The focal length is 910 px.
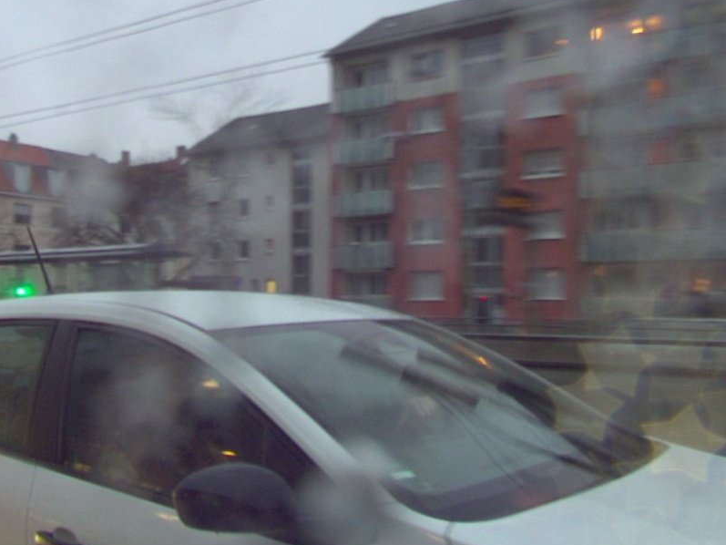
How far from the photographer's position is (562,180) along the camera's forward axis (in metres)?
41.7

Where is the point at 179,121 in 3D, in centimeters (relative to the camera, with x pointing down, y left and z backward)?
(-345, 431, -2102)

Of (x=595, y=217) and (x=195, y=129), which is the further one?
(x=595, y=217)

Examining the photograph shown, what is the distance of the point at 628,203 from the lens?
40.9 meters

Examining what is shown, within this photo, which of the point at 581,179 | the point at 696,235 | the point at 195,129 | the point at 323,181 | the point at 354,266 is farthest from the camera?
the point at 323,181

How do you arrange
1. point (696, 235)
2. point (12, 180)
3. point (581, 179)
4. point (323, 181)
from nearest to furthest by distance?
point (696, 235) < point (581, 179) < point (323, 181) < point (12, 180)

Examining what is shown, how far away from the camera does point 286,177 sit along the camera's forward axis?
56.2 meters

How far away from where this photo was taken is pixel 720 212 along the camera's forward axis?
39584 mm

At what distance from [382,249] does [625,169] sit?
11678 millimetres

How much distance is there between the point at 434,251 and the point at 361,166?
641 cm

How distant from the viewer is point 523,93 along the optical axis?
42.8 m

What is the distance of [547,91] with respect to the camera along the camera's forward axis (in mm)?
42292

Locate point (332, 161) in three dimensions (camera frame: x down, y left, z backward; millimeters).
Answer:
(-5607, 1707, -47848)

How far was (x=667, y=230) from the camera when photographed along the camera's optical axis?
39.4m

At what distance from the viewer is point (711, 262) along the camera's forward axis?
39.5 metres

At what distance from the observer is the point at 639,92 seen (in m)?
41.3

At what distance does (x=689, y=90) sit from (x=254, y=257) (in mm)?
27227

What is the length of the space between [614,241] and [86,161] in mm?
50769

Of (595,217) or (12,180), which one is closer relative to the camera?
(595,217)

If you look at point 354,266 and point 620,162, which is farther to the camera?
point 354,266

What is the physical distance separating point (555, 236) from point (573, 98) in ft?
19.1

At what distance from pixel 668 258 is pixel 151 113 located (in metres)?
25.3

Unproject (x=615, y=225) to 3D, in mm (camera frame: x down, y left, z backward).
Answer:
(-1950, -10622, -41847)
